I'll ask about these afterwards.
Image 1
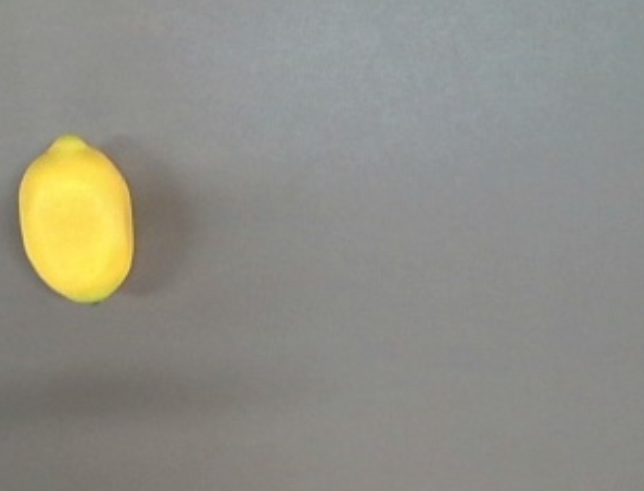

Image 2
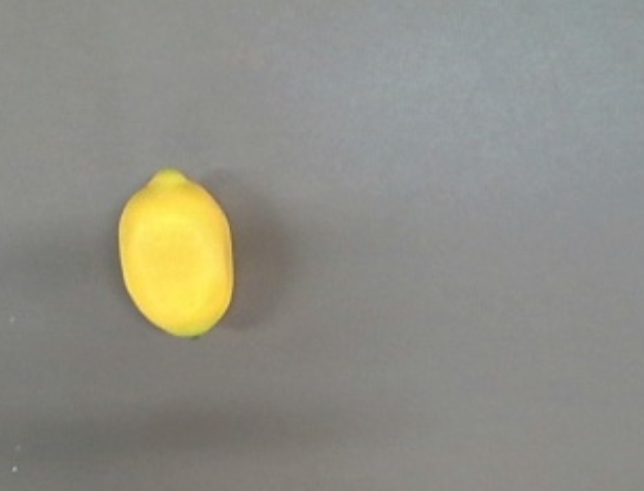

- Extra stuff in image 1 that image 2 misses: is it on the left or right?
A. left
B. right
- B
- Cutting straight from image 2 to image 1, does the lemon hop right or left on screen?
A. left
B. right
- A
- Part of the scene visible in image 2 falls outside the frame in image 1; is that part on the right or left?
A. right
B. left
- B
